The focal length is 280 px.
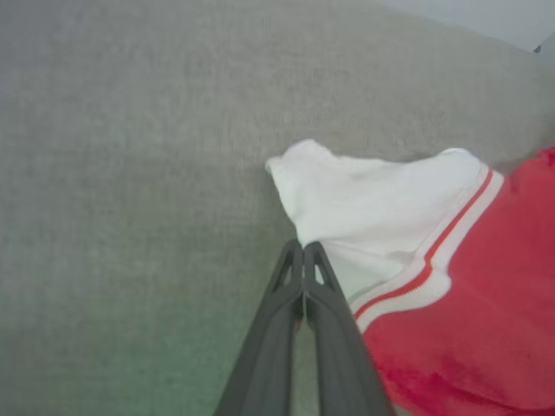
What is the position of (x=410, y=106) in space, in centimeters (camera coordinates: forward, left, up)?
(18.4, -9.1, 7.0)

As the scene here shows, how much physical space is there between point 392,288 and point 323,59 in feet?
0.508

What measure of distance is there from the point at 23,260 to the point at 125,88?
0.097 meters

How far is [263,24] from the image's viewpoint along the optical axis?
194 mm

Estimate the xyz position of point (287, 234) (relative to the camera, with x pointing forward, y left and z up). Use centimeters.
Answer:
(14.3, -0.5, -1.3)

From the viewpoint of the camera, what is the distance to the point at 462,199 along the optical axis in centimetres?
14.9

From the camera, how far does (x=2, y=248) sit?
129 mm

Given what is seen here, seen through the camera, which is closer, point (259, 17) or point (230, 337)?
point (230, 337)

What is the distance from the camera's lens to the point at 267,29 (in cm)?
19.3

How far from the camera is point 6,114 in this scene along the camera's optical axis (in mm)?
148

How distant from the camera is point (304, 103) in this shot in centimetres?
17.2

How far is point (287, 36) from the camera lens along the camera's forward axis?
19.3 cm

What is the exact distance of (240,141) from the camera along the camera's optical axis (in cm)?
15.7

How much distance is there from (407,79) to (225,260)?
17.8 cm

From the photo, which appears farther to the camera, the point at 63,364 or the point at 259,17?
the point at 259,17

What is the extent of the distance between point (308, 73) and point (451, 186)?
11.4 centimetres

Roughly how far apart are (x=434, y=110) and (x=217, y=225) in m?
0.166

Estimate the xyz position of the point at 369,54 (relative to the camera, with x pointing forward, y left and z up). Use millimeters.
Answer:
(198, -68, 114)

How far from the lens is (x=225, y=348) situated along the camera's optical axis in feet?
0.416

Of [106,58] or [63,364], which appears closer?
[63,364]

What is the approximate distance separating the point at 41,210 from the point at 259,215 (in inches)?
3.88
